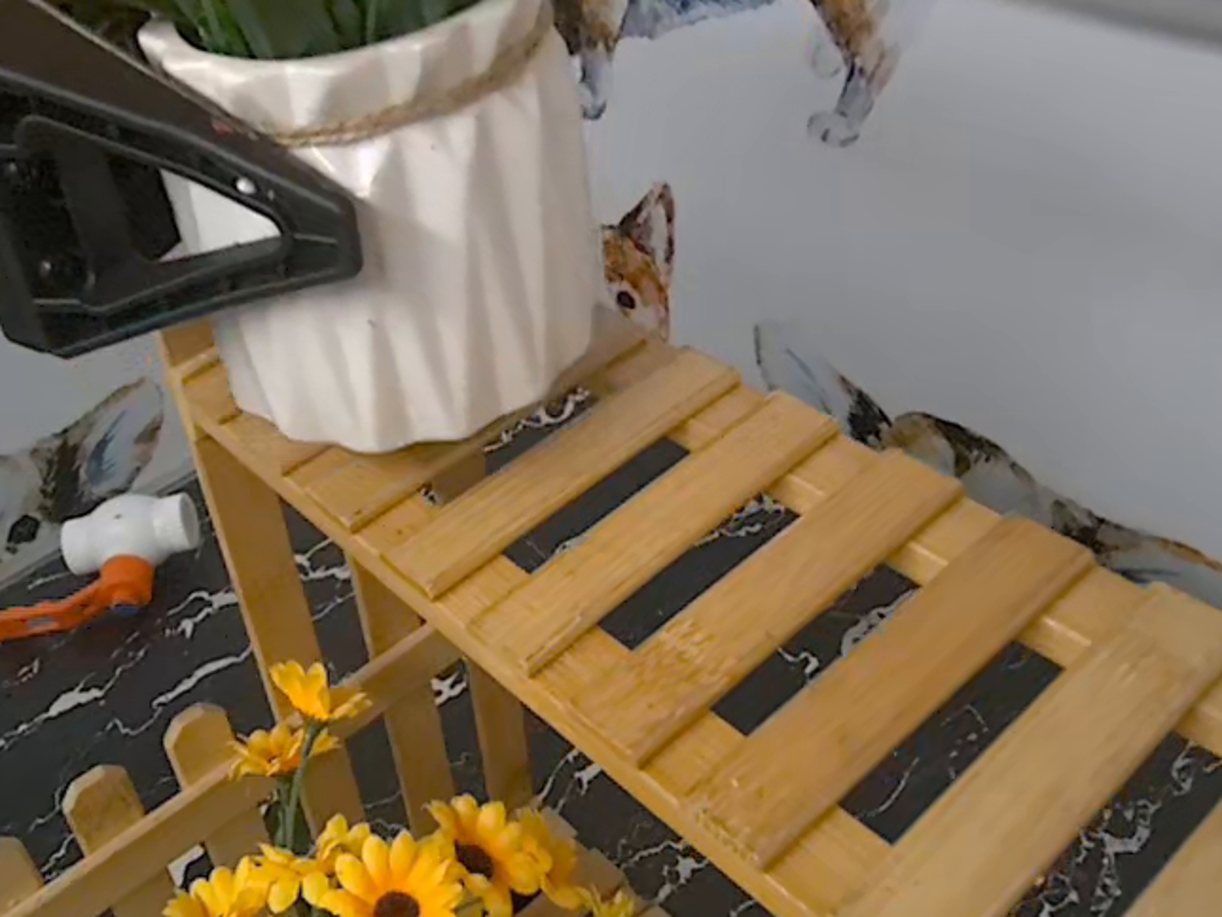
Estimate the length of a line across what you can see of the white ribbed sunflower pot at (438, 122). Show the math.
Actual span ≈ 7.5 cm
Edge pixels: (355, 50), (436, 437)
Span in pixels = √((436 - 355)² + (437 - 50)²) = 395 px
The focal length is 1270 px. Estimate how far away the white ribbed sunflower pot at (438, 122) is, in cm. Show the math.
Depth = focal length × actual span / span in pixels = 1270 × 7.5 / 395 = 24.1 cm
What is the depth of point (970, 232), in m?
0.61
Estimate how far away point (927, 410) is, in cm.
68.7
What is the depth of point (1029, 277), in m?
0.60
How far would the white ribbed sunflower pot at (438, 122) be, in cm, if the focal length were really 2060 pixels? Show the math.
Depth = focal length × actual span / span in pixels = 2060 × 7.5 / 395 = 39.1 cm
